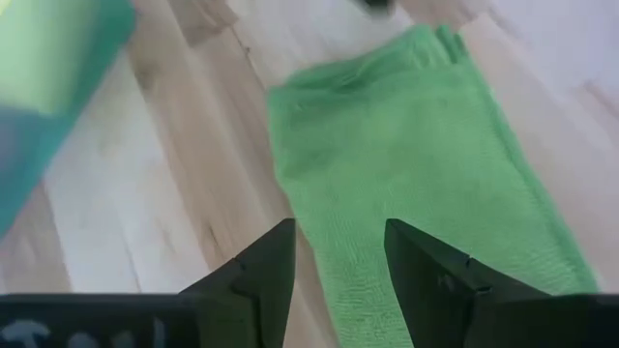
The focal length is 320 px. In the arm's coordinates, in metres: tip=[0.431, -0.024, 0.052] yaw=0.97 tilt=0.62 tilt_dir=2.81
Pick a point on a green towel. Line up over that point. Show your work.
Green towel: at (394, 141)
Spot straight below the gripper: (350, 235)
Error right in the image ≈ 0.025 m
Error up in the image ≈ 0.049 m
Image right, in the arm's axes = (cos(yaw), sin(yaw)) = (cos(0.97), sin(0.97)) = (0.565, 0.825)
Image up, in the arm's axes = (-sin(yaw), cos(yaw)) = (-0.825, 0.565)
Move = error right × image right + error up × image up = 0.025 × (0.565, 0.825) + 0.049 × (-0.825, 0.565) = (-0.026, 0.048) m
Target = tip + move = (0.431, -0.024) + (-0.026, 0.048) = (0.405, 0.024) m
Length of the move = √((-0.026)² + 0.048²) = 0.055 m
Lined up before the move (within 0.02 m)? 0.055 ≥ 0.02, so no
